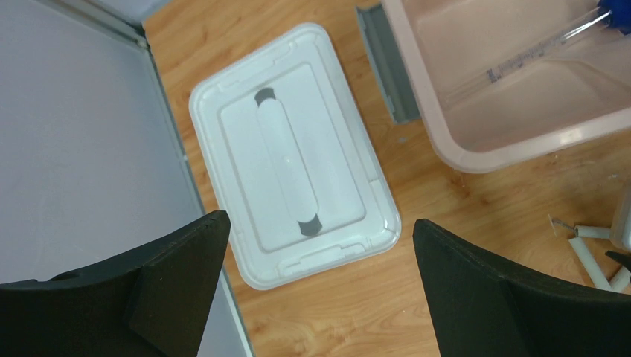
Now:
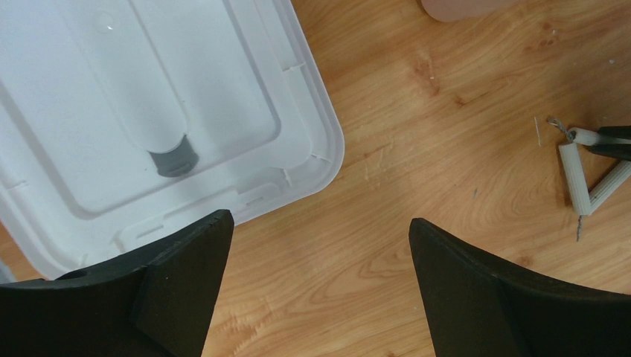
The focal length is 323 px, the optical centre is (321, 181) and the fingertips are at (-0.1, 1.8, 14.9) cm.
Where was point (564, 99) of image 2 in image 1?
[572, 202]
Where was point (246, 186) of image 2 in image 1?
[345, 245]
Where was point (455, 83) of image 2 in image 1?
[481, 190]
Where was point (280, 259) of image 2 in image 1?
[363, 293]
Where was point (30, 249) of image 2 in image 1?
[240, 267]
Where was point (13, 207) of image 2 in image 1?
[236, 244]
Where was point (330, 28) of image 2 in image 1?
[397, 158]
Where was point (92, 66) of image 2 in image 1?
[278, 178]
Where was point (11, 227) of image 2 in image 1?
[235, 253]
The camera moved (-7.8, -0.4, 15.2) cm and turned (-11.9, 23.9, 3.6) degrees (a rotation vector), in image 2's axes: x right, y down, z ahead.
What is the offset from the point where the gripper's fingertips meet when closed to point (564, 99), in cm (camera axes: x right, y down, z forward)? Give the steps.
Same point in image 1: (572, 202)
Lens distortion: small
With the camera's turn undone = (572, 202) rotated by (11.9, -23.9, -3.6) degrees = (401, 127)
Shift in x = 401 - 564 = -163 px
Pixels from centre = 401 - 321 = 80 px
Depth = (focal length * move right - pixels from centre * move ahead) / shift = (323 * (-7.8) - 80 * 15.2) / (-163) = (-2519.4 - 1216) / (-163) = -3735.4 / (-163) = 22.9 cm
Right of the camera ~ 17.6 cm
Down from the camera ~ -6.0 cm
From the fingertips = (right, down, depth) - fingertips = (17.6, -6.0, 22.9) - (-0.1, 1.8, 14.9) = (17.7, -7.8, 8.0) cm
Between the fingers? no
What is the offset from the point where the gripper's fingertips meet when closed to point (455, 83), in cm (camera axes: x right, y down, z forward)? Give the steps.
Same point in image 1: (481, 190)
Lens distortion: small
With the camera's turn undone = (481, 190) rotated by (11.9, -23.9, -3.6) degrees = (334, 119)
Shift in x = 334 - 455 = -121 px
Pixels from centre = 334 - 321 = 13 px
Depth = (focal length * move right - pixels from centre * move ahead) / shift = (323 * (-7.8) - 13 * 15.2) / (-121) = (-2519.4 - 197.6) / (-121) = -2717 / (-121) = 22.5 cm
Right of the camera ~ 9.5 cm
Down from the camera ~ -6.9 cm
From the fingertips = (right, down, depth) - fingertips = (9.5, -6.9, 22.5) - (-0.1, 1.8, 14.9) = (9.6, -8.7, 7.6) cm
Between the fingers? no
